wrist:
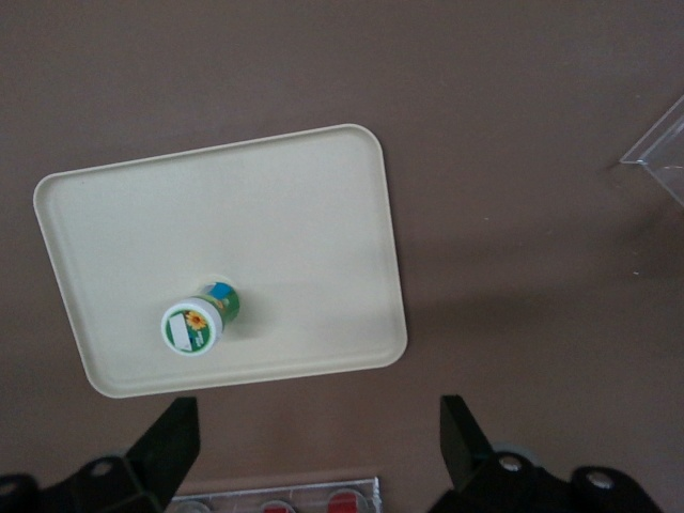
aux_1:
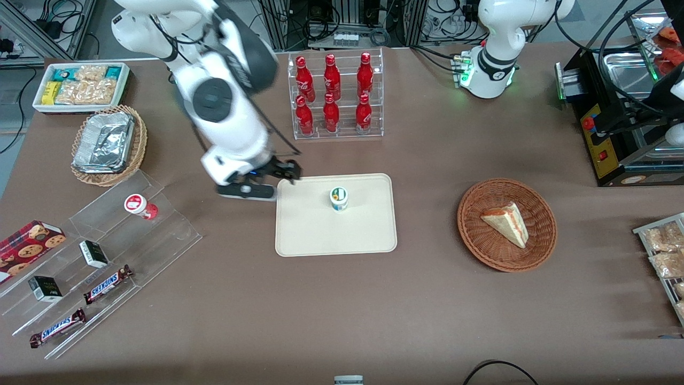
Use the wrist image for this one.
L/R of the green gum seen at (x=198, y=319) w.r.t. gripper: left
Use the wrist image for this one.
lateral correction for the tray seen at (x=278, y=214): left by 66 mm
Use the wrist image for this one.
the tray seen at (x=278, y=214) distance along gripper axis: 300 mm
